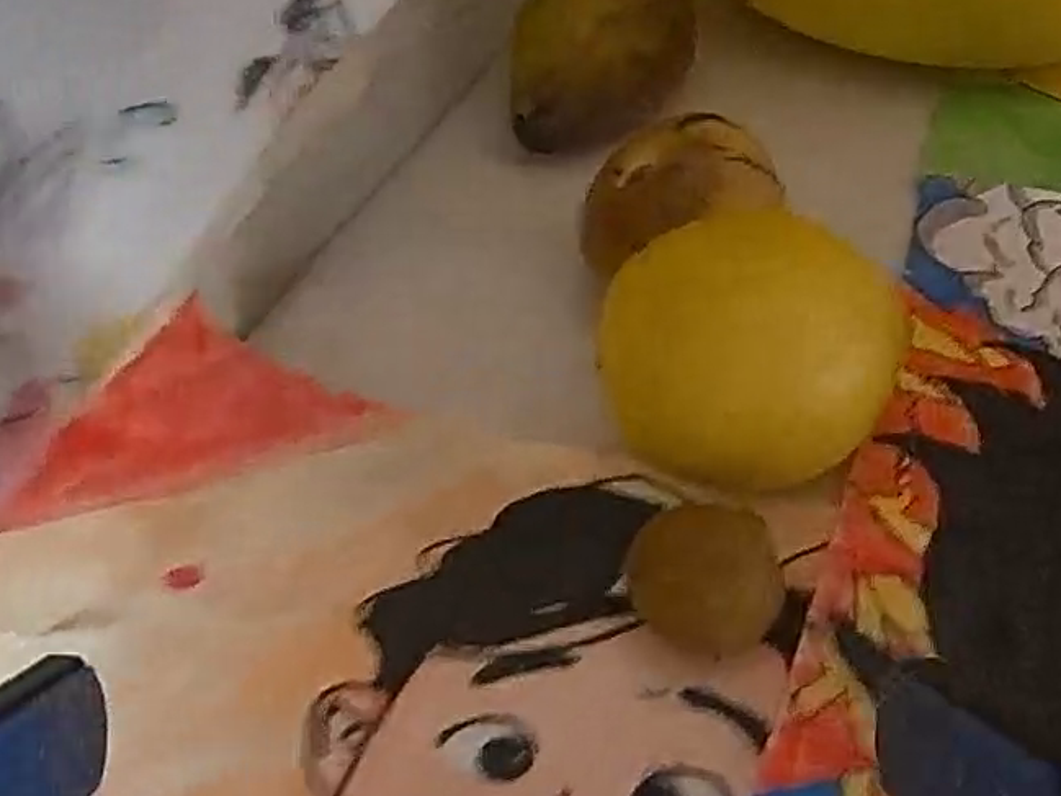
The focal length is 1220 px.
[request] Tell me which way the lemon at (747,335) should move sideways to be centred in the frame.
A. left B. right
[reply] A. left
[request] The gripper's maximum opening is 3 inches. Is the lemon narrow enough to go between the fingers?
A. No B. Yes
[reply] B. Yes
